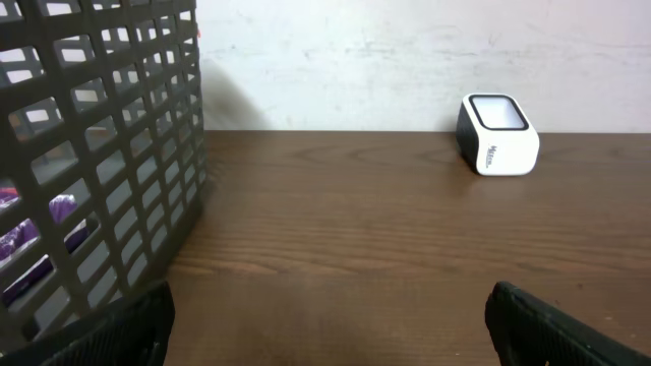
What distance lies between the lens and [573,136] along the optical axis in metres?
0.605

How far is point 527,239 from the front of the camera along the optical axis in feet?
1.201

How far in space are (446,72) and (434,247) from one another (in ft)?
1.114

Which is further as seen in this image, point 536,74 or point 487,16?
point 536,74

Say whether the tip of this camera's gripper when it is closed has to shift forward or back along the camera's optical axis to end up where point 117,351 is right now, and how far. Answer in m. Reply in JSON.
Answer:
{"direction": "back", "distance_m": 0.021}

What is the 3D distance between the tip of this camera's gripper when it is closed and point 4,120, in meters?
0.151

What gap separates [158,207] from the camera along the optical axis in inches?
12.02

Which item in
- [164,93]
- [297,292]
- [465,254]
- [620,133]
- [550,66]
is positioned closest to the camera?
[164,93]

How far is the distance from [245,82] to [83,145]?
1.345 feet

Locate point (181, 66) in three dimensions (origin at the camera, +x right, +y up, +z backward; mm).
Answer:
(-128, 103, -289)

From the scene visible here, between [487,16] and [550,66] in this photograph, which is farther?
[550,66]

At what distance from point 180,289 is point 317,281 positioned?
128 millimetres

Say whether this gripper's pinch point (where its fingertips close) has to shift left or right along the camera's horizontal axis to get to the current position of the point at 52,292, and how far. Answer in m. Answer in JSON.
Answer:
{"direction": "left", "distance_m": 0.142}

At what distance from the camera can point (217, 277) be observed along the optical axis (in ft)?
1.044

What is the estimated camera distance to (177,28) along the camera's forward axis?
0.891ft

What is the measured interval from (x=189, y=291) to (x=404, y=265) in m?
0.207

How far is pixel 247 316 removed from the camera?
0.281 meters

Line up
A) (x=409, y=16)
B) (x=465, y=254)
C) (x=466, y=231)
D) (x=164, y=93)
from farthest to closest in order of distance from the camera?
(x=409, y=16), (x=466, y=231), (x=465, y=254), (x=164, y=93)

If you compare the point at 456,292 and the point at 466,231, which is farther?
the point at 466,231

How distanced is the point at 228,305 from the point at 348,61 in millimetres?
420

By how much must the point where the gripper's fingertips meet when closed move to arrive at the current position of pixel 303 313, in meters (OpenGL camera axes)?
(-0.020, -0.078, -0.189)

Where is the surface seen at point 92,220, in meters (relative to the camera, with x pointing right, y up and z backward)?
(-0.148, -0.023, -0.206)

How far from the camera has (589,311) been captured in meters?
0.286

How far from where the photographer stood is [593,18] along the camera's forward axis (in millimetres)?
518

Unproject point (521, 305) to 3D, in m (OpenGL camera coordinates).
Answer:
(0.048, -0.030, -0.080)

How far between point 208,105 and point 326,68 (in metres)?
0.217

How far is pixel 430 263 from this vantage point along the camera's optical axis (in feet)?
1.100
